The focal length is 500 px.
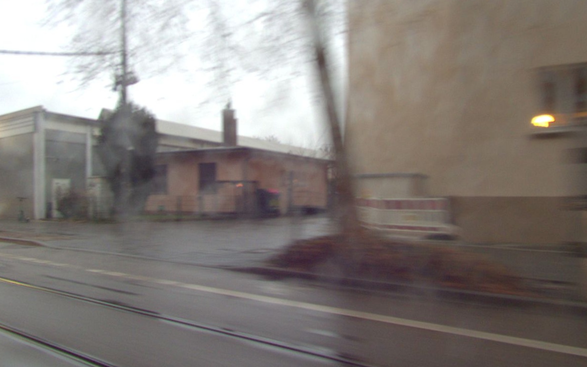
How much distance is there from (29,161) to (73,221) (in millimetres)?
5554

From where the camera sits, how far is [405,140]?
21.3m

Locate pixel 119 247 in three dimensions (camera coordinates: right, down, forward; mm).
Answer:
(-4712, 1693, 13083)

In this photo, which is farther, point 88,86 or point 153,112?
point 153,112

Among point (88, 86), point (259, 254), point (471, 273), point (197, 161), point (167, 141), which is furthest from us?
point (167, 141)

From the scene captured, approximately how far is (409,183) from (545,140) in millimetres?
4941

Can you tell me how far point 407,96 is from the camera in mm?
21278

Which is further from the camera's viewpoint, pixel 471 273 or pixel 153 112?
pixel 153 112

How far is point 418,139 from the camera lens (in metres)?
21.1

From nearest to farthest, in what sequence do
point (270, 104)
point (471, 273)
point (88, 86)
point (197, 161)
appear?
point (471, 273) → point (270, 104) → point (88, 86) → point (197, 161)

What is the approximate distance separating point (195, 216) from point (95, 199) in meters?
4.63

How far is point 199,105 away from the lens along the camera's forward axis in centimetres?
1239

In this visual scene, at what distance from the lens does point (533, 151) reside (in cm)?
1241

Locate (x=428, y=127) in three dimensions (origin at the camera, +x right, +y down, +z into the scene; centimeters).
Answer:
(542, -221, 2095)

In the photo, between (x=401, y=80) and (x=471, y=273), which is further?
(x=401, y=80)

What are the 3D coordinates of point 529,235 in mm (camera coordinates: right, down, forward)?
(5560, 1208, 12430)

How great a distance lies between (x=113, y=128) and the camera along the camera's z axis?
2227cm

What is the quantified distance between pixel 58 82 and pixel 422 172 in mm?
12117

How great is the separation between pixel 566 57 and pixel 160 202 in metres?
19.9

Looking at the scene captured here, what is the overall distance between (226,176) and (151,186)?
3703mm

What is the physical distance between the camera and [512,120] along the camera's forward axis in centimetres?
1260

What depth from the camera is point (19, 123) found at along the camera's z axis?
86.4 ft

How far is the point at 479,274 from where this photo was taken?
7.47 m
